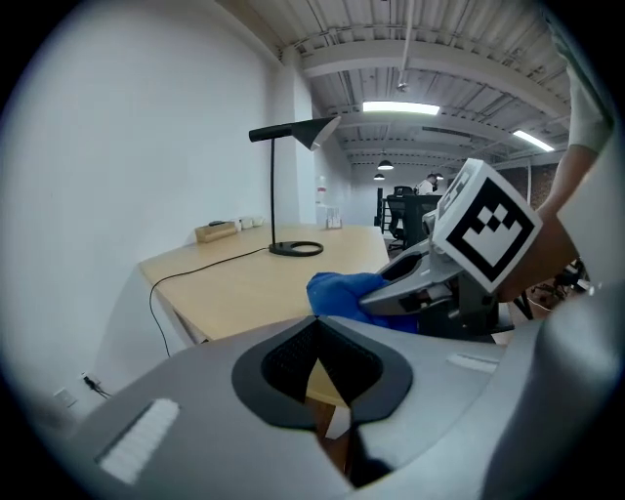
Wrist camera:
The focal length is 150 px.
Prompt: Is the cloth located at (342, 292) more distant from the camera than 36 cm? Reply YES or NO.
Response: NO

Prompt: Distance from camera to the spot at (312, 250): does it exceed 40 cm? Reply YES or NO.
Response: YES

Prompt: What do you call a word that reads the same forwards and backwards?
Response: It is called a palindrome.

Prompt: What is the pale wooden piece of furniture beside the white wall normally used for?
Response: Working at or putting things on

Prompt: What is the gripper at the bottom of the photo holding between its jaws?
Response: Its jaws don't appear to be holding anything.

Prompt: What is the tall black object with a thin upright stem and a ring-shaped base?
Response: It is a desk lamp.

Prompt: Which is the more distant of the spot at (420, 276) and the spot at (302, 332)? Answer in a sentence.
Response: The spot at (420, 276), it's more distant.

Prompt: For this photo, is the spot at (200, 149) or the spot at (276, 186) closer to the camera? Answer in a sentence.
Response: The spot at (200, 149) is closer.

